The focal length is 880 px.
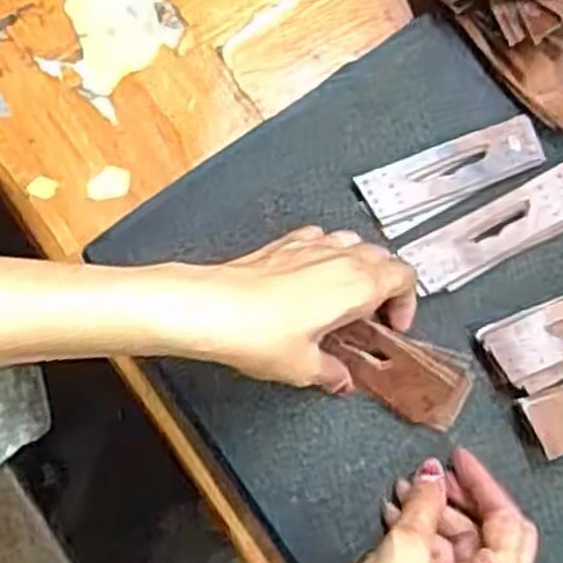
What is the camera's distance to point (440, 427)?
20.13 inches

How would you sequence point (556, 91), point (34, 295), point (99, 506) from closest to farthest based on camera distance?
point (34, 295) < point (556, 91) < point (99, 506)

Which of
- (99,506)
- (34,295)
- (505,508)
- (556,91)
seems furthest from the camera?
(99,506)

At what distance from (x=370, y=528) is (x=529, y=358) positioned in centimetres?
13.0

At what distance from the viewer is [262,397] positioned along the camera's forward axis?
51.7 cm

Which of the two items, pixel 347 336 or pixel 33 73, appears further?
pixel 33 73

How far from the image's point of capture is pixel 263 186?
0.55 m

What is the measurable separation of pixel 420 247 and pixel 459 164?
0.06 metres

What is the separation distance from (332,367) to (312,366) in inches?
0.94

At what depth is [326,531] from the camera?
1.656ft

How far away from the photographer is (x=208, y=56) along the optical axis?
0.59m

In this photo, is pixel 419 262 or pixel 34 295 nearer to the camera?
pixel 34 295

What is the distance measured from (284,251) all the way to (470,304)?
0.424 ft

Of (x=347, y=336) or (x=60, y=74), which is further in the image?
(x=60, y=74)

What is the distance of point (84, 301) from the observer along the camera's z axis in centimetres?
39.1

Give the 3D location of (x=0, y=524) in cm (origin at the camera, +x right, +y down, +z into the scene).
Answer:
(-24.4, 21.0, 78.9)

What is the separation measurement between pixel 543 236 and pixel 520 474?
0.14 meters

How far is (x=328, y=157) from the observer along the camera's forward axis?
550 mm

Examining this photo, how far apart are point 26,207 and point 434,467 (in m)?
0.30

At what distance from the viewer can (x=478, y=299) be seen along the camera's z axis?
52.9cm

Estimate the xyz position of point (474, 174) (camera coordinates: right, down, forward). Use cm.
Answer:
(11.9, -6.6, 54.1)

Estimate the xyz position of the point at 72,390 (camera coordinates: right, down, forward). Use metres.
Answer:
(-0.297, 0.154, 1.270)

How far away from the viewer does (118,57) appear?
0.59 m
